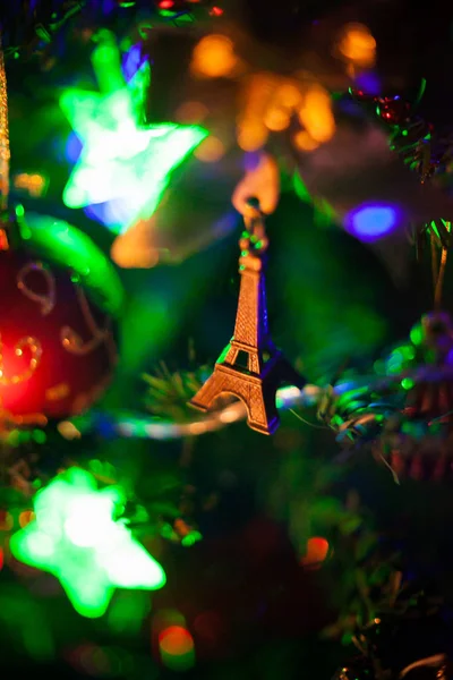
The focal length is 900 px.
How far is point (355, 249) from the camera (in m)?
0.224
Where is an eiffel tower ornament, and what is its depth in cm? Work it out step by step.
Pixel: (251, 341)
Endpoints: (249, 425), (254, 201)
Span in the image = √((254 − 249)² + (425 − 201)²) = 224 px
Physical span ≈ 5.7 cm
Distance = focal length × physical span ÷ span in the image = 900 × 5.7 ÷ 224 = 22.9 cm
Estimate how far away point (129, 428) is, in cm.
25.8
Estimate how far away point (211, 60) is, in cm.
21.3
